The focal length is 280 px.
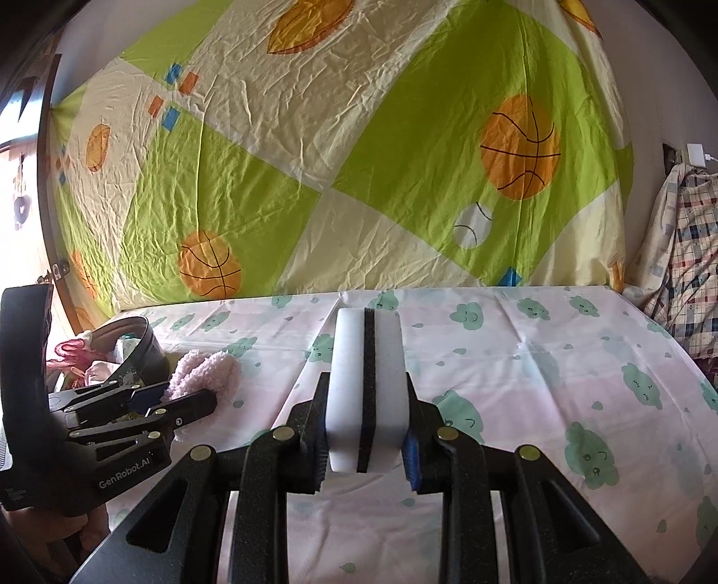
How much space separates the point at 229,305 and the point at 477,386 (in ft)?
1.44

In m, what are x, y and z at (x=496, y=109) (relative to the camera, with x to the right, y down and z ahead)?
(0.189, -0.281, 0.278)

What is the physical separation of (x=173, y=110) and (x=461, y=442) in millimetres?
578

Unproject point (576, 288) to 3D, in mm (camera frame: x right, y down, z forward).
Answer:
(352, -34, 353)

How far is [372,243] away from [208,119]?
0.35m

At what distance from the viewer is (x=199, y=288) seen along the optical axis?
48.0 centimetres

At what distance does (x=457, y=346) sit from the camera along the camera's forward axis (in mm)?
283

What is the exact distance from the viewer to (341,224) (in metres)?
0.40

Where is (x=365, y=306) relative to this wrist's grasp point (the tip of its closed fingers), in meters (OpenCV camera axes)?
(0.004, -0.041, 0.270)

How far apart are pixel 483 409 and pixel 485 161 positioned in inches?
12.74

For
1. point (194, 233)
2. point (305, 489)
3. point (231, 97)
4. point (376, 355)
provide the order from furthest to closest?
point (194, 233)
point (231, 97)
point (376, 355)
point (305, 489)

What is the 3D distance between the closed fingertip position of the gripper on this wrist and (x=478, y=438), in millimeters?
112

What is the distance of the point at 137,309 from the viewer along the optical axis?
549 millimetres

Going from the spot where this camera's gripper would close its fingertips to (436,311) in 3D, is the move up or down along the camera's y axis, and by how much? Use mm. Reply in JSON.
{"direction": "up", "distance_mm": 34}

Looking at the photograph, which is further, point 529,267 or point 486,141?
point 529,267

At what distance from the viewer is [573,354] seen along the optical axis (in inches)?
8.98

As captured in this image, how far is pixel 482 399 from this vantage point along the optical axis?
0.21 m

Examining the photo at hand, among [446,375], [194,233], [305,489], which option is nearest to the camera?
[305,489]

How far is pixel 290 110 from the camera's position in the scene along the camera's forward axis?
0.31 metres

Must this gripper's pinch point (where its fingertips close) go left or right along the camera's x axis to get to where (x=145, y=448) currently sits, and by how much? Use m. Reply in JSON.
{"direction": "left", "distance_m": 0.101}

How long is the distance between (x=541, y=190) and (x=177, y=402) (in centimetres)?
48.4

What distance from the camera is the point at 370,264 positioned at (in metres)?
0.43

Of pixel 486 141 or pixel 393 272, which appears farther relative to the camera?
pixel 393 272

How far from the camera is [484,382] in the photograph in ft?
0.74

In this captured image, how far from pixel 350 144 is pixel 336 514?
400 millimetres

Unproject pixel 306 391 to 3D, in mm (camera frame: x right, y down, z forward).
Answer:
(-53, 77, 250)

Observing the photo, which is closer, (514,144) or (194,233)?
(514,144)
